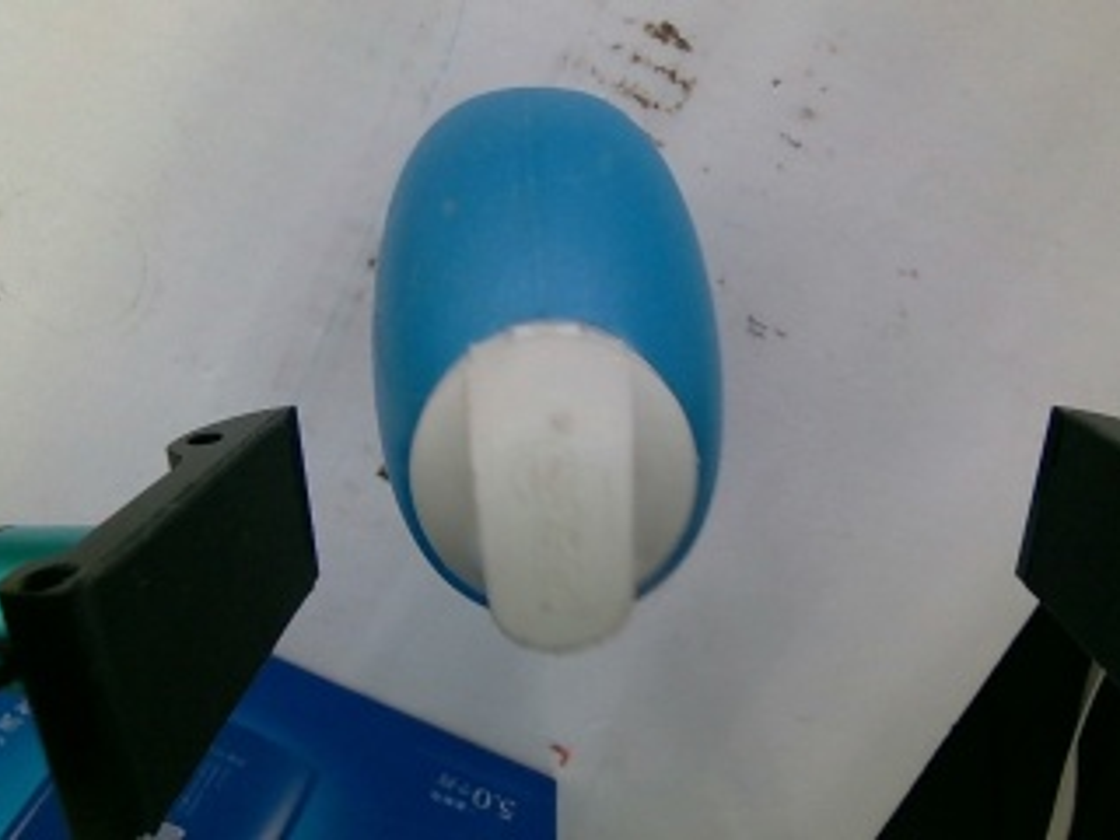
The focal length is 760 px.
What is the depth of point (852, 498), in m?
0.298
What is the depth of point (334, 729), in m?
0.279
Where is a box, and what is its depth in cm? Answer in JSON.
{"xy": [383, 789], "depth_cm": 26.4}
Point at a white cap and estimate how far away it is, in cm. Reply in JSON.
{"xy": [558, 502], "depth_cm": 9.0}
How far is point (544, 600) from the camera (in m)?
0.094
